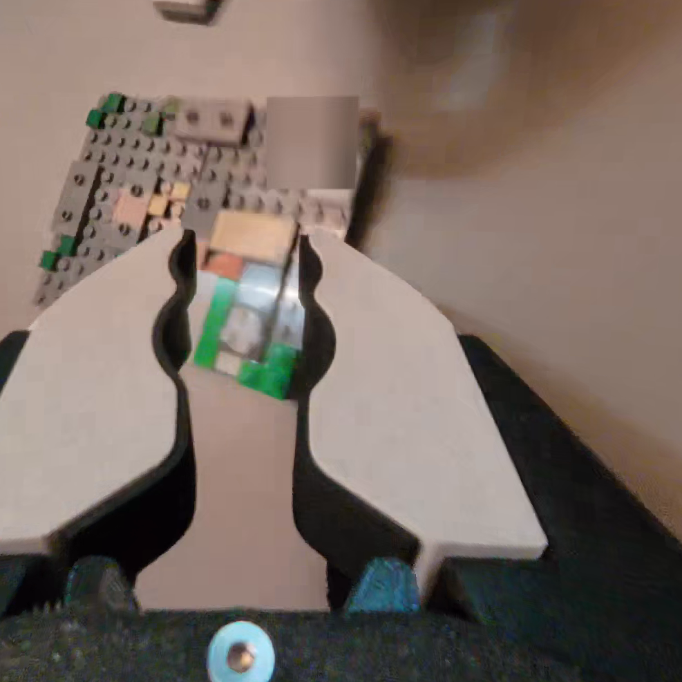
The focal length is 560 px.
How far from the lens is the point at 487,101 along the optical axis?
183mm

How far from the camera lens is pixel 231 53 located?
208 mm

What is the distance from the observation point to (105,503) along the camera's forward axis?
0.212 ft

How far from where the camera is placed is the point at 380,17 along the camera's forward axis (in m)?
0.19

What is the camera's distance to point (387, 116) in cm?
19.0

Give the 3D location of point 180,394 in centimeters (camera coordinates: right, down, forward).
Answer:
(-2.4, 0.7, 7.9)

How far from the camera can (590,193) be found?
6.84 inches

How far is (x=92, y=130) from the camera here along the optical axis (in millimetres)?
220

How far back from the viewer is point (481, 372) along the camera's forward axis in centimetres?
9.3

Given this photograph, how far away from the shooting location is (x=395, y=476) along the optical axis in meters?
0.07
